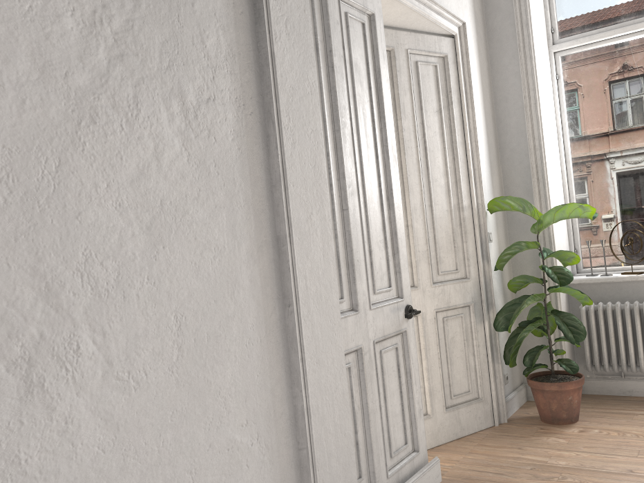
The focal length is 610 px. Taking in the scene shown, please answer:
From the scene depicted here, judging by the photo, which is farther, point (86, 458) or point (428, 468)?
point (428, 468)

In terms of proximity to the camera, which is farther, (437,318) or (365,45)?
(437,318)

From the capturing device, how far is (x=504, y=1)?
4.89 m

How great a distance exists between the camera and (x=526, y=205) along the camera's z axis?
4.39m

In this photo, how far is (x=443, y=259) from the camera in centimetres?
422

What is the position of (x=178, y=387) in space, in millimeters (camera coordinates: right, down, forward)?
(-466, 475, 2005)

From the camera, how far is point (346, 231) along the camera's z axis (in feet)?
9.83

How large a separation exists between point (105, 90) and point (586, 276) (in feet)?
13.9

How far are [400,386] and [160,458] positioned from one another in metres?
1.69

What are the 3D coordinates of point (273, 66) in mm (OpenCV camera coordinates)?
(-200, -731, 2564)

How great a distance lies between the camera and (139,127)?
1969mm

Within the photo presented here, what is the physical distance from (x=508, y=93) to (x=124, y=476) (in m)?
4.17

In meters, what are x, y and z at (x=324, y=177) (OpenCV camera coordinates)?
(0.01, -0.29, 2.82)

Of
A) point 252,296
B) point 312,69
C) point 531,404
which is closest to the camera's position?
point 252,296

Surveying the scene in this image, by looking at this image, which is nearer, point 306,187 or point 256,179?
point 256,179

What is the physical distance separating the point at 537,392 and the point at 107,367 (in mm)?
3355

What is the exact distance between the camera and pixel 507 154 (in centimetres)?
493

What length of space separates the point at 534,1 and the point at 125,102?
406cm

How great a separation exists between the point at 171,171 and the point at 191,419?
2.72 ft

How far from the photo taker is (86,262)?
1768mm

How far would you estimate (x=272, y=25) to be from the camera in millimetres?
2599

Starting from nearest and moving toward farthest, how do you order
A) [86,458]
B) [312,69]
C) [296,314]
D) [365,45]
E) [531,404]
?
[86,458] → [296,314] → [312,69] → [365,45] → [531,404]

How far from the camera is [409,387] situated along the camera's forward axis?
3394mm
